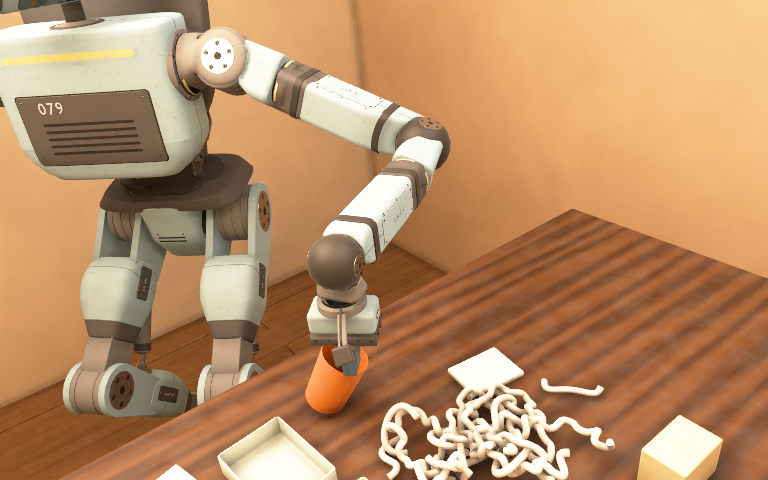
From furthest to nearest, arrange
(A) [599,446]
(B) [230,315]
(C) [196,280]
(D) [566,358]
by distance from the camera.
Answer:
(C) [196,280], (B) [230,315], (D) [566,358], (A) [599,446]

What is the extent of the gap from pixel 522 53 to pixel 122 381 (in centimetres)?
147.1

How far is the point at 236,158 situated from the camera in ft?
5.179

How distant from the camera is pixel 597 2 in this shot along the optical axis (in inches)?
64.00

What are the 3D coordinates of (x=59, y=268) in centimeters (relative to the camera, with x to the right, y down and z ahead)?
(-113.7, 10.0, 213.3)

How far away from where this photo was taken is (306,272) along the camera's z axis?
2782 millimetres

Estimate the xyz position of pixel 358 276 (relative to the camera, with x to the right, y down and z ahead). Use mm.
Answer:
(-34, 48, 806)

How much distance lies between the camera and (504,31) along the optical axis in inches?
75.39

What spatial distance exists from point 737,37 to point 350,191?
1.732 metres

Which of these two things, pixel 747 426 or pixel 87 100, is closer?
pixel 747 426

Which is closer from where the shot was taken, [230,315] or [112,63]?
[112,63]

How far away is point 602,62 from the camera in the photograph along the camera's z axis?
1679mm

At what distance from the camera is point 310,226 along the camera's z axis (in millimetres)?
2735

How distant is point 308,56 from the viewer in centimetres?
244.4

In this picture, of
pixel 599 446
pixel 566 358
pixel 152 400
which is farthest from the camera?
pixel 152 400

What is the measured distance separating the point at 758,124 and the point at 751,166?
0.342ft

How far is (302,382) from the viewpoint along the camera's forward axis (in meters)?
1.040

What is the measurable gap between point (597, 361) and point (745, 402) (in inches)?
8.50

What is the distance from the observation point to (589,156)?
6.003 ft

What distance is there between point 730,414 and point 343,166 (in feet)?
6.735

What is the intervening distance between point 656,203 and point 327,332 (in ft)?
4.018

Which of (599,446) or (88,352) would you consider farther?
(88,352)

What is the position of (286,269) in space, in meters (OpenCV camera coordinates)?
(-0.438, 0.132, 2.734)
